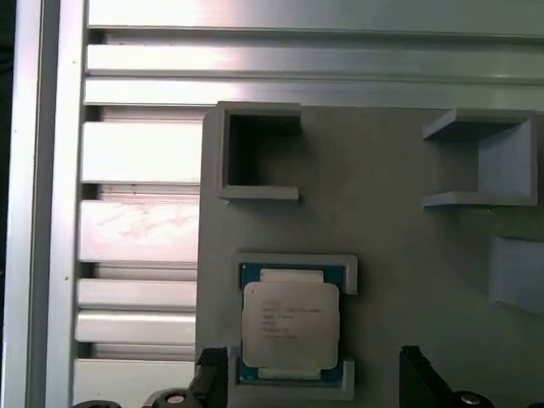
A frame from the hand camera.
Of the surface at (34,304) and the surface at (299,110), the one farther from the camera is the surface at (34,304).
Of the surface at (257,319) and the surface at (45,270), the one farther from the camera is the surface at (45,270).
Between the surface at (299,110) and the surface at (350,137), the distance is 44 millimeters.
